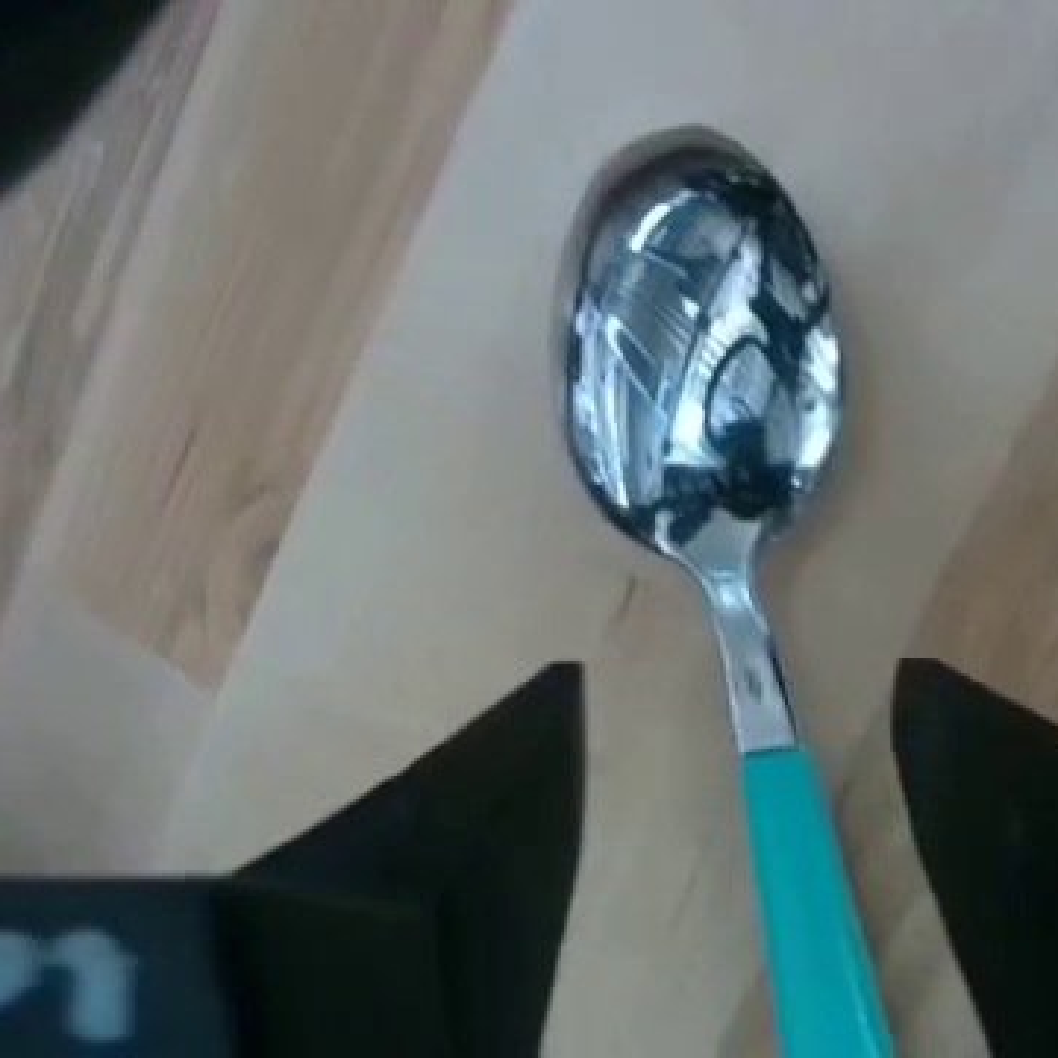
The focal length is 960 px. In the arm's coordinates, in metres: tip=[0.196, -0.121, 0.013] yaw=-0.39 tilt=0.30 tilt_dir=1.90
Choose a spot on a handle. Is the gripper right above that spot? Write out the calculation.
Handle: pixel (789, 880)
Going straight down, the gripper lands at: (769, 660)
Gap right in the picture ~ 0.004 m
Gap up in the picture ~ -0.024 m
Picture right, in the arm's axes = (cos(yaw), sin(yaw)) = (cos(-0.39), sin(-0.39)) = (0.925, -0.380)
Picture up, in the arm's axes = (-sin(yaw), cos(yaw)) = (0.380, 0.925)
Move = gap right * picture right + gap up * picture up = 0.004 * (0.925, -0.380) + (-0.024) * (0.380, 0.925) = (-0.005, -0.024) m
New position = tip + move = (0.196, -0.121) + (-0.005, -0.024) = (0.191, -0.145) m
Distance to move = sqrt((-0.005)**2 + (-0.024)**2) = 0.025 m
Lined up (within 0.02 m)? 0.025 >= 0.02, so no
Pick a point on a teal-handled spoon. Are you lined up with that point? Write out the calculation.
Teal-handled spoon: pixel (715, 324)
Going straight down, the gripper lands at: (769, 660)
Gap right in the picture ~ -0.007 m
Gap up in the picture ~ 0.045 m
Picture right, in the arm's axes = (cos(yaw), sin(yaw)) = (cos(-0.39), sin(-0.39)) = (0.925, -0.380)
Picture up, in the arm's axes = (-sin(yaw), cos(yaw)) = (0.380, 0.925)
Move = gap right * picture right + gap up * picture up = -0.007 * (0.925, -0.380) + 0.045 * (0.380, 0.925) = (0.011, 0.044) m
New position = tip + move = (0.196, -0.121) + (0.011, 0.044) = (0.207, -0.077) m
Distance to move = sqrt(0.011**2 + 0.044**2) = 0.045 m
Lined up (within 0.02 m)? 0.045 >= 0.02, so no
